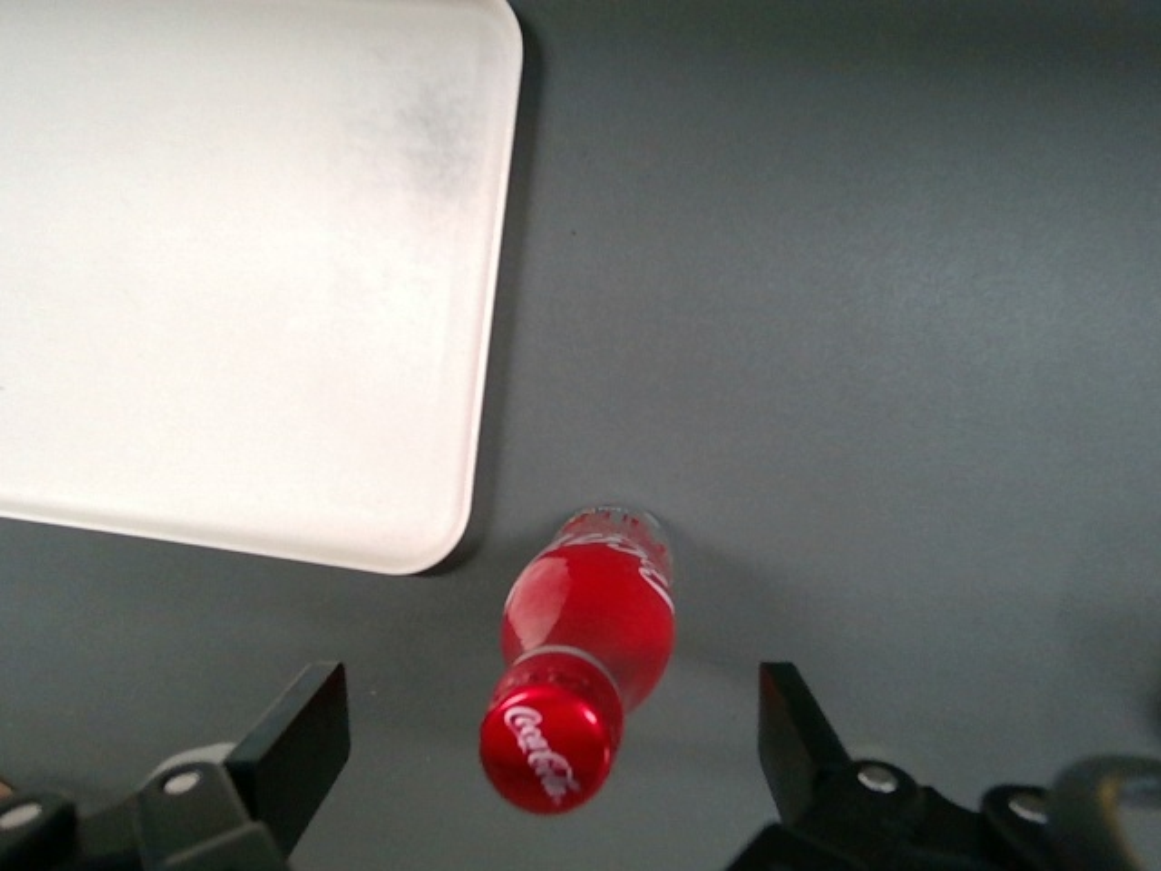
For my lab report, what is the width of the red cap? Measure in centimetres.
3 cm

